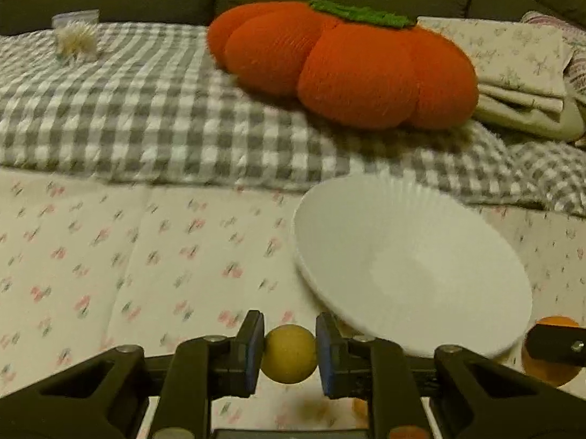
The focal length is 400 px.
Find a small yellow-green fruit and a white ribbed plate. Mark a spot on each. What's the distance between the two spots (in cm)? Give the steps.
Small yellow-green fruit: at (291, 347), depth ≈ 14.2 cm
White ribbed plate: at (410, 267), depth ≈ 34.9 cm
Gap in the image plane ≈ 10.8 cm
Depth gap = 34.9 - 14.2 = 20.7 cm
Straight-line distance = √(gap in the image plane² + depth gap²) = √(10.8² + 20.7²) = 23.3 cm
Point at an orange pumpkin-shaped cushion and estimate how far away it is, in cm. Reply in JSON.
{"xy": [377, 73], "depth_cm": 38.3}
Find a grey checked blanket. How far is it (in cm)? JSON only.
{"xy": [154, 112], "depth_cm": 39.5}
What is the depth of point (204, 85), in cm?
44.3
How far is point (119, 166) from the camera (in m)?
0.376
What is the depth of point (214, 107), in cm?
41.4
